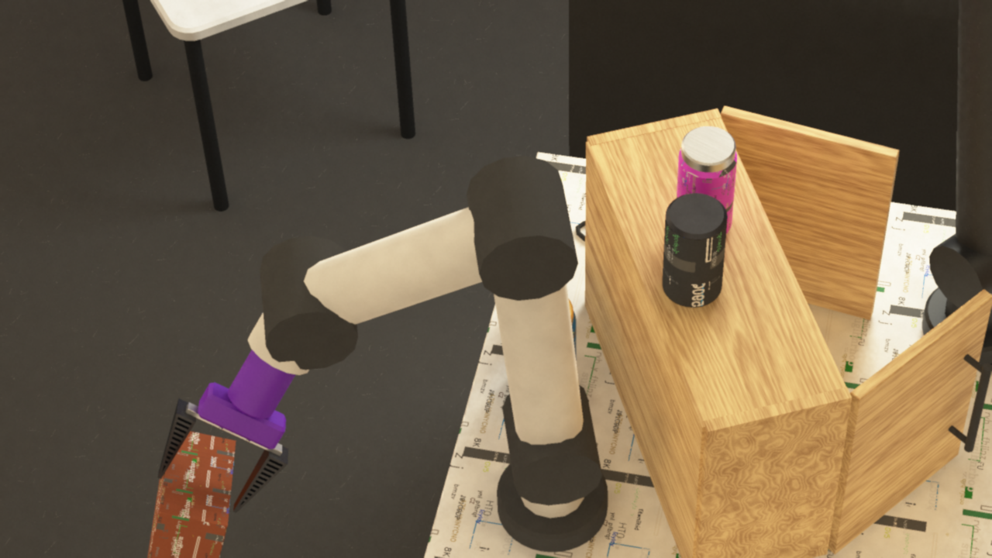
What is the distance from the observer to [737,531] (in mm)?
2546

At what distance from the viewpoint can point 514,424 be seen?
256.9 cm

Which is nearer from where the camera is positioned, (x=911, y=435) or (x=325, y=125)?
(x=911, y=435)

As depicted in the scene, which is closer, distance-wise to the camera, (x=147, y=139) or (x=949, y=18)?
(x=949, y=18)

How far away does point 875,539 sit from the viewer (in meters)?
2.648

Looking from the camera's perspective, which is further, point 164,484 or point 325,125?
point 325,125

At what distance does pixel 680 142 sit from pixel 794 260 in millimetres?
271

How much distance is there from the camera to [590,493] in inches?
104.63

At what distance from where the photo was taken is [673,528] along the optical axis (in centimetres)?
264.4

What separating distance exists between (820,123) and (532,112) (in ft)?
3.568

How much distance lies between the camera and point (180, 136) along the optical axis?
4.274m

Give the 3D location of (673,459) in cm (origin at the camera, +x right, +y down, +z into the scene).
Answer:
(20.0, 20.3, 255.9)

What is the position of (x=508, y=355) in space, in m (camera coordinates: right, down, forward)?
(0.014, 0.081, 2.423)

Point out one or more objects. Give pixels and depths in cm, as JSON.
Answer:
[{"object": "box", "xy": [194, 500], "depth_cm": 251.4}]

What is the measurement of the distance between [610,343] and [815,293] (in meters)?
0.280

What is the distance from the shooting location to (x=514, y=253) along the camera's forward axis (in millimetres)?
2242

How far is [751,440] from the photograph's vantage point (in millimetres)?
2414

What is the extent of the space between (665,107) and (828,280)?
586 mm
